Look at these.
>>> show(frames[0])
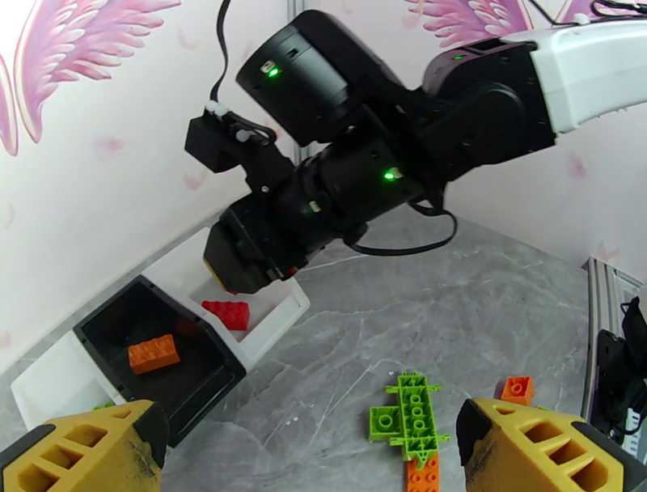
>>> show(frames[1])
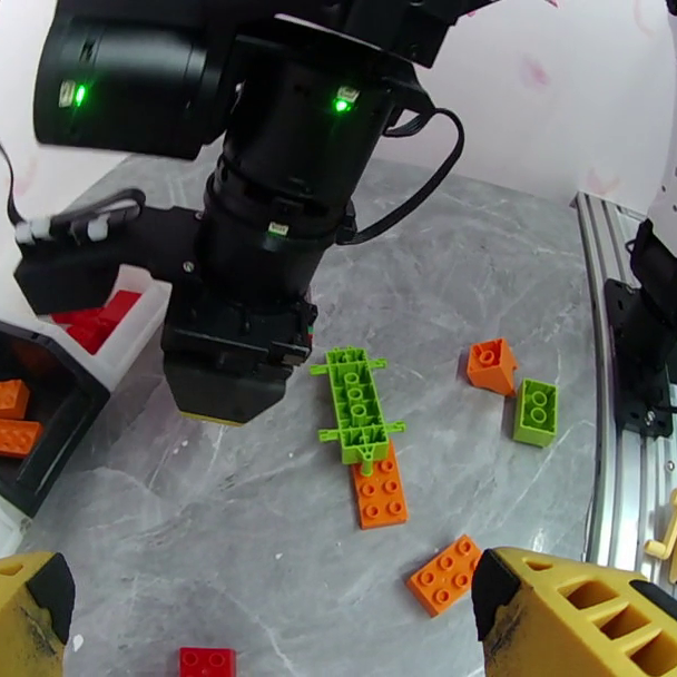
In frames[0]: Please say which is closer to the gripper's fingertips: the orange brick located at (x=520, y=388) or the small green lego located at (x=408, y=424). The small green lego
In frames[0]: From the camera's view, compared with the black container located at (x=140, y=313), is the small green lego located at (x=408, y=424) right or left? Right
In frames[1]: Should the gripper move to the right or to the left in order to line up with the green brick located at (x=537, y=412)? Right
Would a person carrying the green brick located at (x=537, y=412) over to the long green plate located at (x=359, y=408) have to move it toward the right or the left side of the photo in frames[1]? Left
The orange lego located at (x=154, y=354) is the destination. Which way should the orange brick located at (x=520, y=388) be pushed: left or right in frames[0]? Left
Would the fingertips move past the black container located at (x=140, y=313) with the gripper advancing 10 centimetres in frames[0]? No
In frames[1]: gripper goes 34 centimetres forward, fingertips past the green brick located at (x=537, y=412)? Yes
